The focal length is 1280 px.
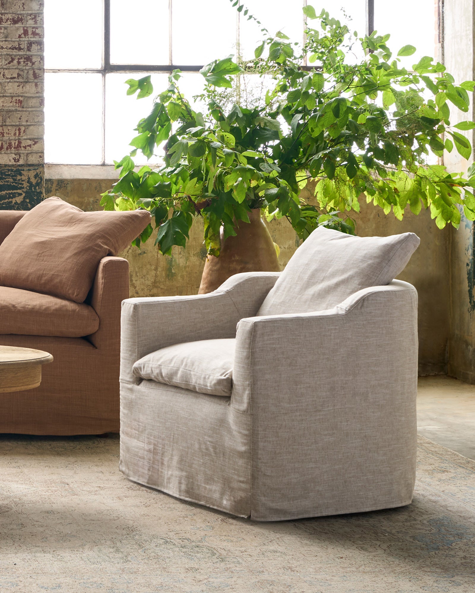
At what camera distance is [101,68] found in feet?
26.6

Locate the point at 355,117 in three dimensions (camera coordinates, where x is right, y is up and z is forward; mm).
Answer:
(520, 790, 5625)

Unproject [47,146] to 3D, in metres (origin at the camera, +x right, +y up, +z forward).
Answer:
(-1.20, 0.95, 8.09)

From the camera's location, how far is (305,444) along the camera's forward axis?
11.3ft

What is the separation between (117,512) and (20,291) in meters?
1.81

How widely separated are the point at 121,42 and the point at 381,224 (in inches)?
79.4

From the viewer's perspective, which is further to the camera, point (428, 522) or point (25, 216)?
point (25, 216)

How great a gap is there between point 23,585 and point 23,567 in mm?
180

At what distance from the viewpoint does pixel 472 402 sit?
670 centimetres

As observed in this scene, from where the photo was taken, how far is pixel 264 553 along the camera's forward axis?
310 centimetres

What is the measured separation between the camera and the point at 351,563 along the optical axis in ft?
9.78

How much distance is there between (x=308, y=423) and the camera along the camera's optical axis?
11.3 feet

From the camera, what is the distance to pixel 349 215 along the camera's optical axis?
8.12 meters

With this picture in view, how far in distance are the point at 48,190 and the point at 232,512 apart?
15.1 feet

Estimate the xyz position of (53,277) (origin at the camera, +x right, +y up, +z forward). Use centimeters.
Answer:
(-75, 8, 518)

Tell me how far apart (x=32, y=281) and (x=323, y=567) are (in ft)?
8.75

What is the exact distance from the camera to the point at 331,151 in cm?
556

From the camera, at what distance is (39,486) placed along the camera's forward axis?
4.00 meters

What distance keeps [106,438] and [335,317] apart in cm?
191

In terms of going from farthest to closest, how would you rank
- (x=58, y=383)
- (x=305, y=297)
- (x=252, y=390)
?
(x=58, y=383) > (x=305, y=297) > (x=252, y=390)

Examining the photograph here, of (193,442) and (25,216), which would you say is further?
(25,216)

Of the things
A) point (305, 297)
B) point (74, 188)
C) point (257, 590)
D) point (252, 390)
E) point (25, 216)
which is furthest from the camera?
point (74, 188)
